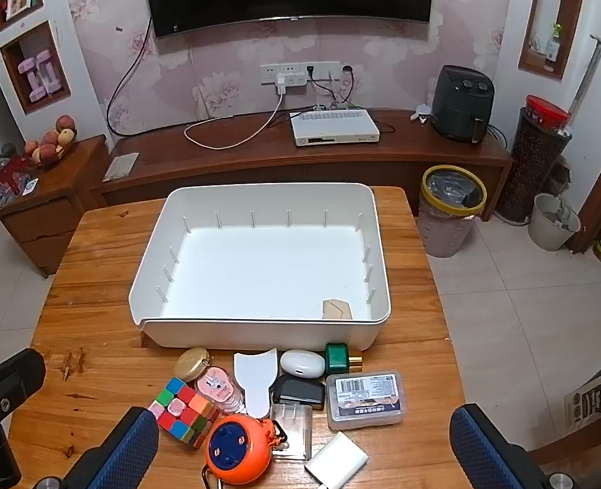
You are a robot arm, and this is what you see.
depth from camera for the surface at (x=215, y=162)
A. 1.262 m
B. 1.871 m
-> A. 1.262 m
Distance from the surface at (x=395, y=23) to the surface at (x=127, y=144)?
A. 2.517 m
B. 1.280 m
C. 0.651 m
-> B. 1.280 m
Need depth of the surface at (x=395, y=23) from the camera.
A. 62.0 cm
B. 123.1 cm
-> B. 123.1 cm
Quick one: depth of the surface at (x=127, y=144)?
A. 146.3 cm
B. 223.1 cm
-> A. 146.3 cm
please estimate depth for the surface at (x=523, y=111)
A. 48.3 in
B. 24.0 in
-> A. 48.3 in
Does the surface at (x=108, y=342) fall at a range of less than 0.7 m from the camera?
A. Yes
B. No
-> A. Yes
